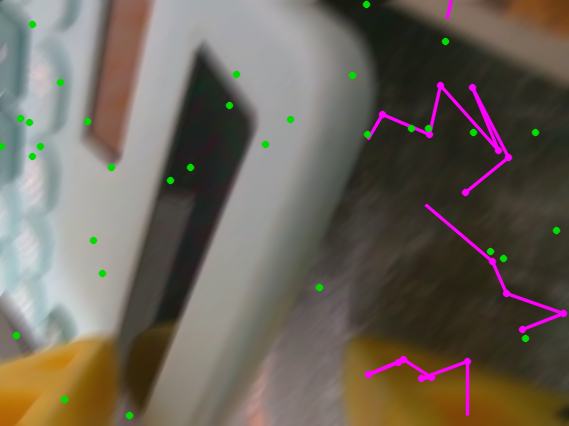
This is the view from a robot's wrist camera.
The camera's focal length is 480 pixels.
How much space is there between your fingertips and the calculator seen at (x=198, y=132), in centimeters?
Something like 5.1 centimetres.
